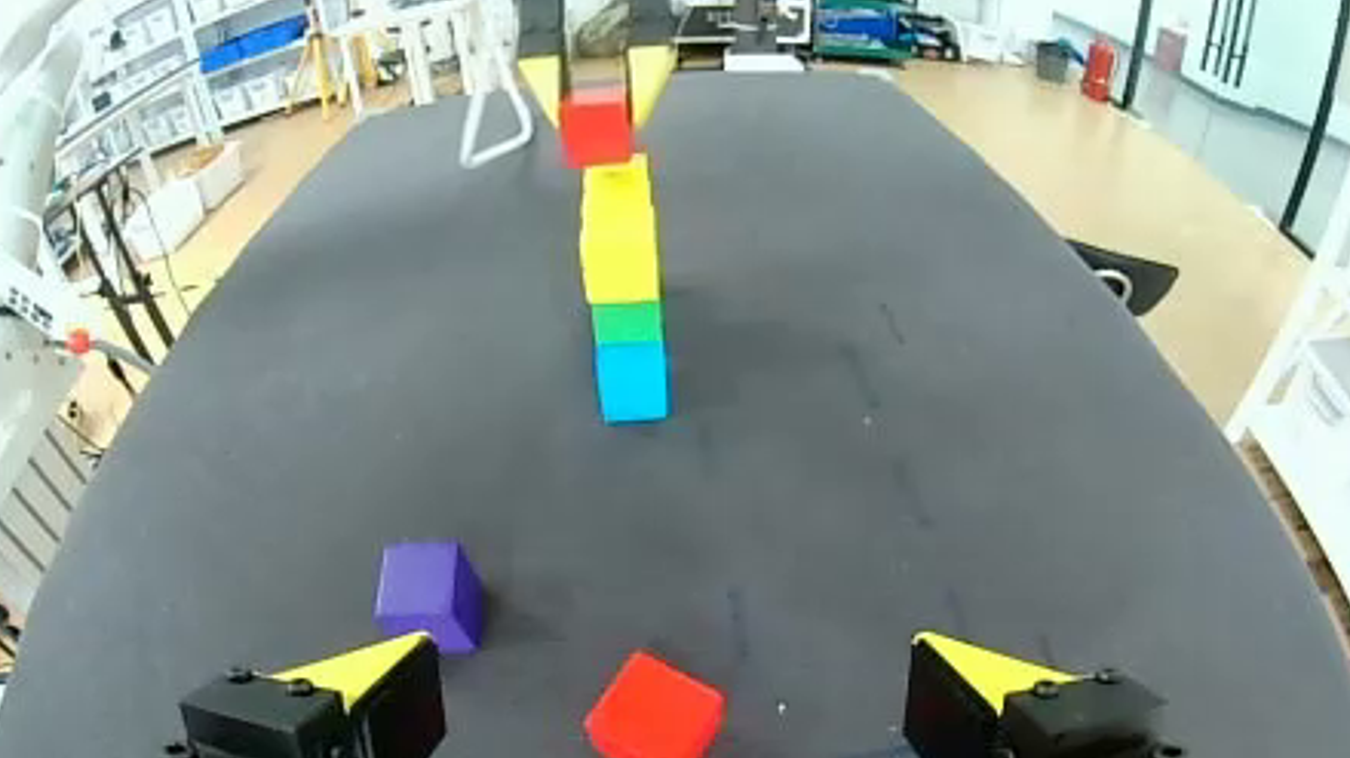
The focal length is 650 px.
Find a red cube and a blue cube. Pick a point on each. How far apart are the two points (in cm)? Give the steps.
Red cube: at (655, 722), depth ≈ 17.2 cm
Blue cube: at (633, 394), depth ≈ 29.2 cm
Difference in the image plane ≈ 9.9 cm
Depth difference = 29.2 - 17.2 = 12.0 cm
Total distance = √(difference in the image plane² + depth difference²) = √(9.9² + 12.0²) = 15.6 cm
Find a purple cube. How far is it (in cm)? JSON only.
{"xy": [428, 590], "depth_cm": 20.2}
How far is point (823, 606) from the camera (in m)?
0.231
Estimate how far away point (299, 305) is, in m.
0.388
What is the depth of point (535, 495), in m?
0.270
